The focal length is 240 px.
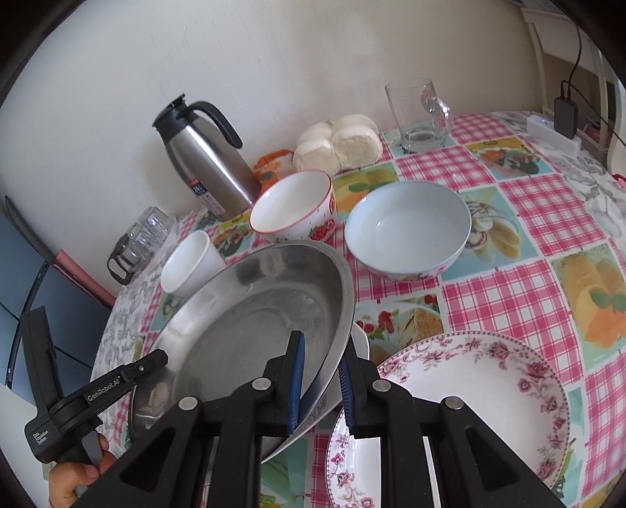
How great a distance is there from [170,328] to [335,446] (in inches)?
7.95

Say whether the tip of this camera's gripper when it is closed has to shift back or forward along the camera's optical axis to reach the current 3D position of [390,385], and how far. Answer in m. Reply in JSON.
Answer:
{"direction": "back", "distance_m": 0.054}

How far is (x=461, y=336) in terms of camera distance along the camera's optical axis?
14.8 centimetres

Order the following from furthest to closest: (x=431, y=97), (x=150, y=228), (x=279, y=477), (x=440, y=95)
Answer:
(x=150, y=228)
(x=440, y=95)
(x=431, y=97)
(x=279, y=477)

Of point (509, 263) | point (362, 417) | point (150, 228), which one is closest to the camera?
point (362, 417)

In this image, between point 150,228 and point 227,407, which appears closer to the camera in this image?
point 227,407

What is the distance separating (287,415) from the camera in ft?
0.22

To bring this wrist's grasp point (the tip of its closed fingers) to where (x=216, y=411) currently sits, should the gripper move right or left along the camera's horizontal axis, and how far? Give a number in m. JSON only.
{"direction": "left", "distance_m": 0.035}

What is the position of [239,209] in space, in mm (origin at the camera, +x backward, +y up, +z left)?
(-463, 136, 160)

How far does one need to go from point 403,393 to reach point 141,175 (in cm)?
83.9

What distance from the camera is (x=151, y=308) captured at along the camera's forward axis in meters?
0.43

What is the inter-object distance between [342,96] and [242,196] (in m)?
0.31

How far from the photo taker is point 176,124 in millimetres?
321

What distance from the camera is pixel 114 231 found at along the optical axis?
2.475ft

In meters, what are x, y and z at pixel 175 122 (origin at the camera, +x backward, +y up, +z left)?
(-0.319, 0.281, 0.261)

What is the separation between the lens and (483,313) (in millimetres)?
171

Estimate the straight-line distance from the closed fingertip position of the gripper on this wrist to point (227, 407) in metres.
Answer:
0.07

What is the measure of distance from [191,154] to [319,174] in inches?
10.54

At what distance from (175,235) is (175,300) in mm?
292

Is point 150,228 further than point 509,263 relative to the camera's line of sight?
Yes

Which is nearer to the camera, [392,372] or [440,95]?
[392,372]

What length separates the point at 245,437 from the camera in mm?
52

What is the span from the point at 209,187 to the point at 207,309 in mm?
290

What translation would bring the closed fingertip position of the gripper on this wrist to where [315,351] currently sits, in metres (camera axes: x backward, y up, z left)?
(-0.015, -0.011, 0.002)

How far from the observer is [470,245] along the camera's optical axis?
21.1 centimetres

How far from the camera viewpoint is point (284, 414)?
6.7 cm

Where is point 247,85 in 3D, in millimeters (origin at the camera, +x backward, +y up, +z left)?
(-386, 413, 152)
